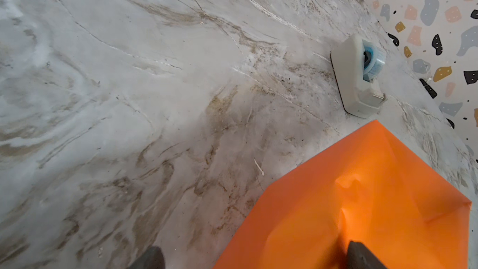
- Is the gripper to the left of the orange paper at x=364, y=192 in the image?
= Yes.
